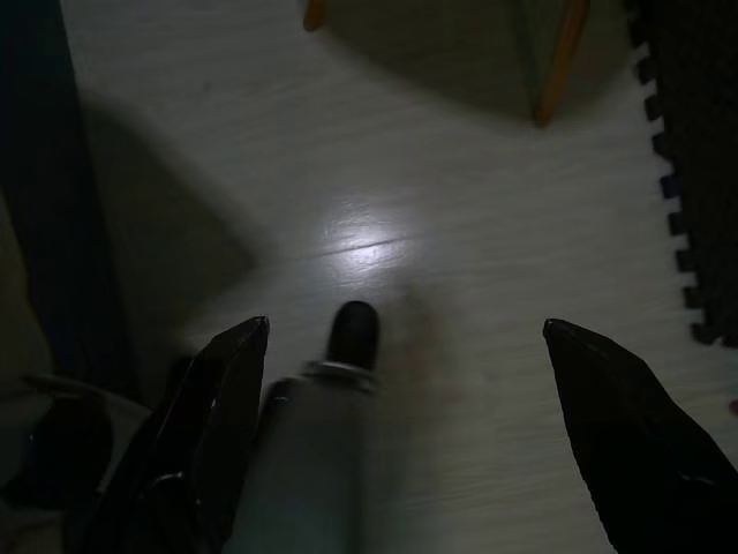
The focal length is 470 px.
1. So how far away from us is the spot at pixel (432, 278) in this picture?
64.6cm
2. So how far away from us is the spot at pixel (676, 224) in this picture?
63.3cm
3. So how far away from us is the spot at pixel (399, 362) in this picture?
65.5cm
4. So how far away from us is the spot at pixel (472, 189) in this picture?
65.4cm
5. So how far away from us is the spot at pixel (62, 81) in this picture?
69.9cm
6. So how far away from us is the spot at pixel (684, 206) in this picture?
62.9cm
